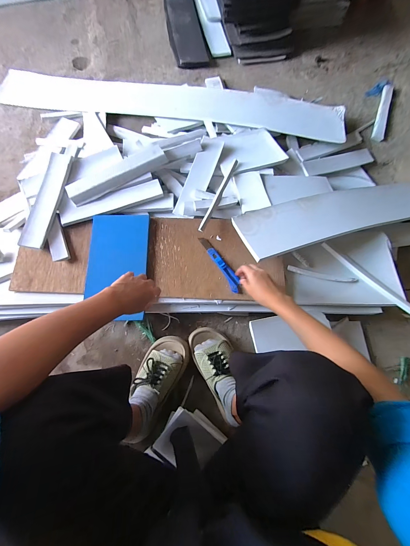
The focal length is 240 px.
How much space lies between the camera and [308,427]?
0.743ft

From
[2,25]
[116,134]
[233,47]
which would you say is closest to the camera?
[116,134]

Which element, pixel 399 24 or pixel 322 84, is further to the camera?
pixel 399 24

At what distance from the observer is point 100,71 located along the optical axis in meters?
1.005

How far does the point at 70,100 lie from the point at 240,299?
1.026 meters

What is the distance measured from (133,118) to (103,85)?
20.7cm

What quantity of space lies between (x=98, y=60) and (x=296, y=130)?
35.16 inches

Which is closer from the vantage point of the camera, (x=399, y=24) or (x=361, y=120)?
(x=361, y=120)

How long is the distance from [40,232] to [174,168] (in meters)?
0.411

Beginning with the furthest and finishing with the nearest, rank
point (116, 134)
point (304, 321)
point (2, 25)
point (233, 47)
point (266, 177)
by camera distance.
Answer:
1. point (2, 25)
2. point (233, 47)
3. point (116, 134)
4. point (266, 177)
5. point (304, 321)

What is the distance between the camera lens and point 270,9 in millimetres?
879

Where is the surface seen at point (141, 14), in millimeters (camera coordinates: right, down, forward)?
(-298, -1219, 1139)

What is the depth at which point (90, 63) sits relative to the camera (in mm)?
1022

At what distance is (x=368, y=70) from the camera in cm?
99.1

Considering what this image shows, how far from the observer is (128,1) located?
1.176 meters

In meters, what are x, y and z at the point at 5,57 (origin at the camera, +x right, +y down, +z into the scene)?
(-0.866, -0.935, 1.047)

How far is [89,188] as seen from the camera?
26.76 inches

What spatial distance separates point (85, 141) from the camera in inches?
32.93

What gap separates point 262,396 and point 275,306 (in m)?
0.220

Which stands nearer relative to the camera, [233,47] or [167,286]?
[167,286]

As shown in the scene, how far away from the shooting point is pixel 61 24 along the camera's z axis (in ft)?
3.684

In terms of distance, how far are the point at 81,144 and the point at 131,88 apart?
0.338 meters

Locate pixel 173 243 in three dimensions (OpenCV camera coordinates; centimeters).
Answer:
(-8.5, -7.9, 65.4)
